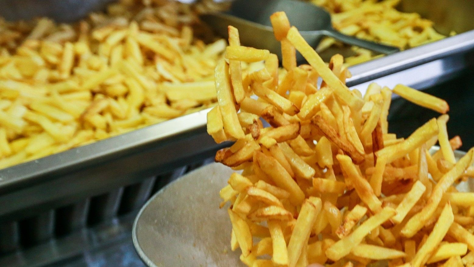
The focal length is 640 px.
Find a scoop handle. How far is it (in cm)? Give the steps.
Position in the image: (360, 42)
Opposite edges: (323, 32), (398, 51)
Span in the image = sqrt((398 - 323)**2 + (51 - 32)**2) = 77 px
True span ~ 10.8 cm
Depth = focal length * true span / span in the image = 640 * 10.8 / 77 = 89.8 cm
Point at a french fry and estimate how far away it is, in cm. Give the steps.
Position in the image: (323, 69)
Opposite edges: (289, 30), (358, 109)
Span in the image = sqrt((358 - 289)**2 + (109 - 30)**2) = 105 px
True span ~ 8.9 cm
Depth = focal length * true span / span in the image = 640 * 8.9 / 105 = 54.2 cm
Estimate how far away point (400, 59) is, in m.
0.80
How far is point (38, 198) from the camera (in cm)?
67.9
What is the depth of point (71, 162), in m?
0.67
